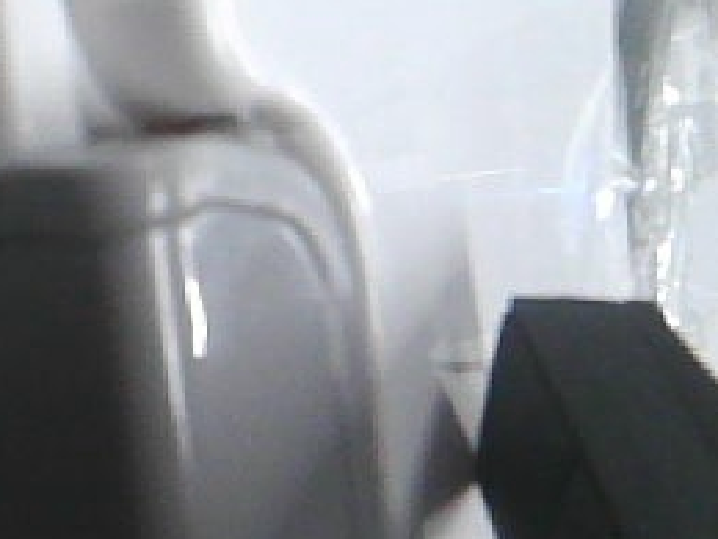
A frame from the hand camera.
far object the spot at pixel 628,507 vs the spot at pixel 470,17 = the spot at pixel 470,17
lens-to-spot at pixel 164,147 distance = 8 centimetres
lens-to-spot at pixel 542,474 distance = 10 centimetres
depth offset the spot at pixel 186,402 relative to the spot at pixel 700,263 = -12 centimetres
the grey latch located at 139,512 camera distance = 8 centimetres
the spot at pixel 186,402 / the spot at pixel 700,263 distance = 14 centimetres
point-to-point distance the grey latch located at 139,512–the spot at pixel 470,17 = 7 centimetres
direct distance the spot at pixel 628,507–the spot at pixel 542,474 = 1 centimetre
